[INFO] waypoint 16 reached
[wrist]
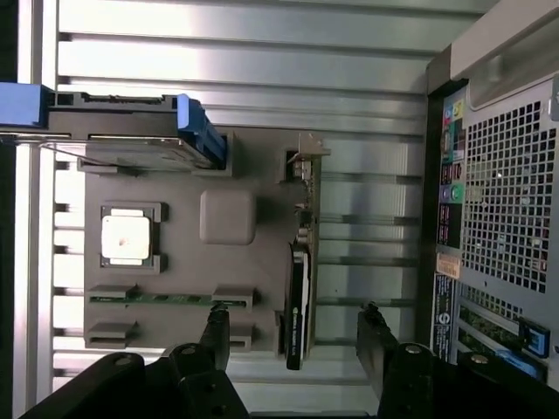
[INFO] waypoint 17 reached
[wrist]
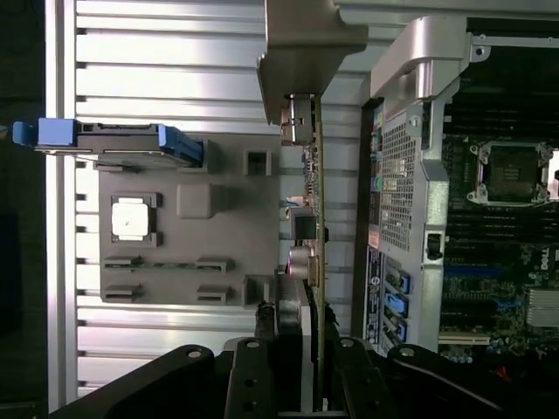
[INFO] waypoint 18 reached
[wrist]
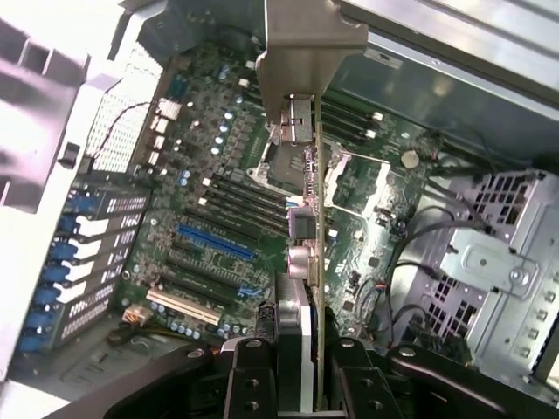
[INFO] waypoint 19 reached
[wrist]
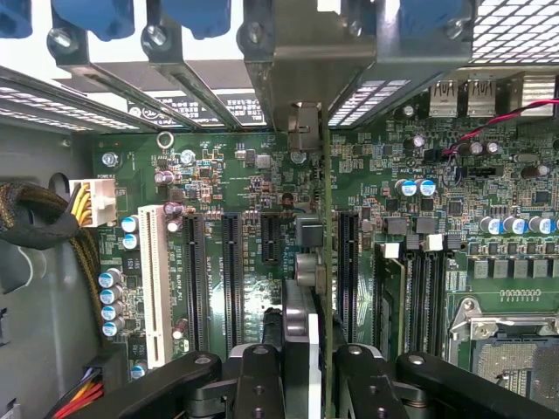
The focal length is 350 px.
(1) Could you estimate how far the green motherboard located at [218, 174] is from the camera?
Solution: 0.182 m
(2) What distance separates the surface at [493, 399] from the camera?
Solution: 0.078 m
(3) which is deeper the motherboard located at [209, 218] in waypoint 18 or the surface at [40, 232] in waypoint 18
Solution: The motherboard located at [209, 218] in waypoint 18
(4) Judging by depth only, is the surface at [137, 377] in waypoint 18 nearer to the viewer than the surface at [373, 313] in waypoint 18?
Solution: Yes
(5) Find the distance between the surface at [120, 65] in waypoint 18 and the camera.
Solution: 0.249 m
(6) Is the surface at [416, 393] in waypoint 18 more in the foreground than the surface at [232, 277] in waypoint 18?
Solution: Yes
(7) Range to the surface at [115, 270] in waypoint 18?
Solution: 0.372 m
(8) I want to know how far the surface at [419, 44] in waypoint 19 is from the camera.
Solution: 0.070 m
